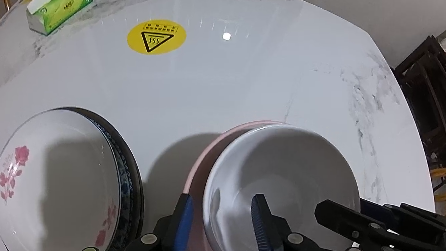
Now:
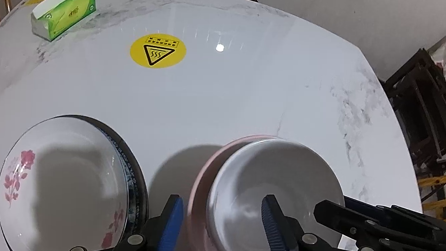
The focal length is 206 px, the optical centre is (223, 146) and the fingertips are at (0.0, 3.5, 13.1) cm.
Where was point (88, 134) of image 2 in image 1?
[81, 126]
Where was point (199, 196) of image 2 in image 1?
[195, 189]
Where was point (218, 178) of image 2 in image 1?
[215, 169]
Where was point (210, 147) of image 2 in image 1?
[209, 135]
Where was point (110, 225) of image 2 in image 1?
[104, 222]
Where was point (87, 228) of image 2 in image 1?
[81, 225]
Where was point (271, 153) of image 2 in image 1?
[277, 141]
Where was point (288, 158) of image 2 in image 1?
[295, 146]
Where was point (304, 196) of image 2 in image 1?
[315, 188]
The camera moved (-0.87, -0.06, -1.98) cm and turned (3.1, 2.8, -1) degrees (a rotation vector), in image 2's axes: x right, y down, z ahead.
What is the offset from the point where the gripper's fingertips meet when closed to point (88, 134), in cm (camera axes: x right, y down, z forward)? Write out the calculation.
Match in image 1: (81, 126)
Lens distortion: too large to triangulate
Estimated depth ≈ 18.4 cm
Right of the camera ≈ -14.2 cm
Down from the camera ≈ -1.3 cm
From the fingertips = (right, down, depth) - fingertips = (-14.2, -1.3, 18.4) - (0.0, 3.5, 13.1) = (-14.2, -4.8, 5.3) cm
Would the fingertips close on that exact spot? no
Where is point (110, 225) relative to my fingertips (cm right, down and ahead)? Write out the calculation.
Match in image 1: (104, 222)
Lens distortion: too large to triangulate
Estimated depth ≈ 16.8 cm
Right of the camera ≈ -10.9 cm
Down from the camera ≈ 7.6 cm
From the fingertips = (right, down, depth) - fingertips = (-10.9, 7.6, 16.8) - (0.0, 3.5, 13.1) = (-10.9, 4.1, 3.7) cm
Would the fingertips close on that exact spot? no
